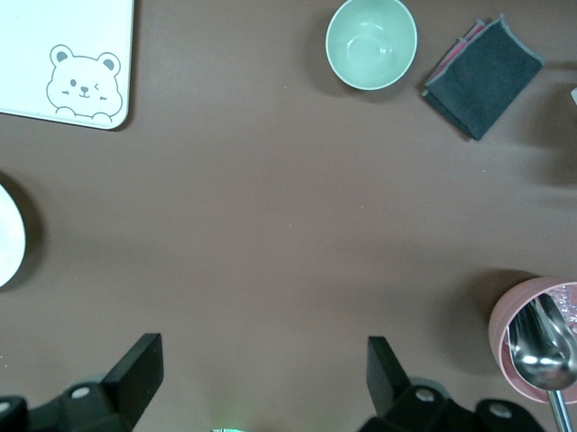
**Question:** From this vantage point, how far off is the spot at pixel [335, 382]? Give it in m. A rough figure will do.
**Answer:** About 0.61 m

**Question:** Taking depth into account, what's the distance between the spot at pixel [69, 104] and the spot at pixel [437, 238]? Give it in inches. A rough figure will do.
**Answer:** About 24 in

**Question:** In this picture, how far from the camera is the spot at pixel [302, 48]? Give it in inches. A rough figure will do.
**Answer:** About 20 in

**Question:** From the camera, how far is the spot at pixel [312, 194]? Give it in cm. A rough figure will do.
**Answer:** About 55 cm

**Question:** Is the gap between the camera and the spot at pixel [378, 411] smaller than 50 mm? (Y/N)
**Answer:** N

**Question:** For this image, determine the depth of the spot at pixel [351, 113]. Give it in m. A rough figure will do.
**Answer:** About 0.52 m

